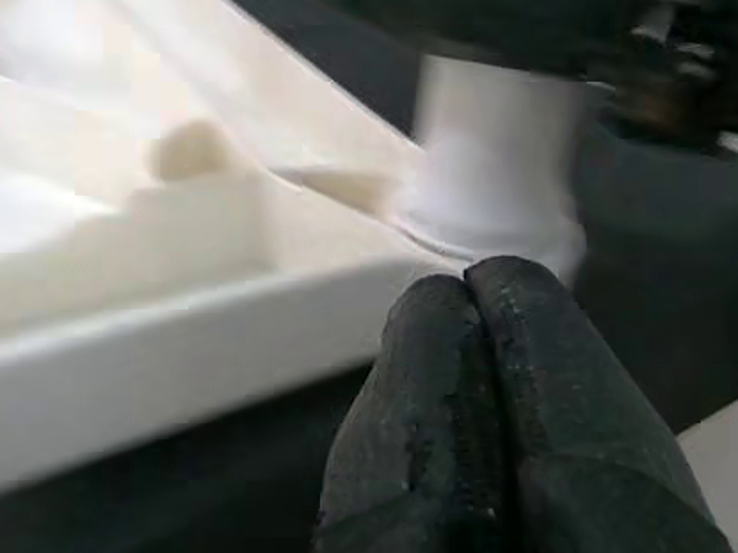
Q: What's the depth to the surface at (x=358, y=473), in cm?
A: Around 6.3 cm.
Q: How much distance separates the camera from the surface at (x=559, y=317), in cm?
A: Around 7.5 cm.
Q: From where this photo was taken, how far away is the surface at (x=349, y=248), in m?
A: Around 0.183 m.
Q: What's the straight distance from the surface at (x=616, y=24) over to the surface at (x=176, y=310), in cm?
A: Around 9.5 cm.
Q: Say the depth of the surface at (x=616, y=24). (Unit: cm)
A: Around 11.2 cm.
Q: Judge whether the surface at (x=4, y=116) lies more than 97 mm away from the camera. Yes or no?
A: Yes.
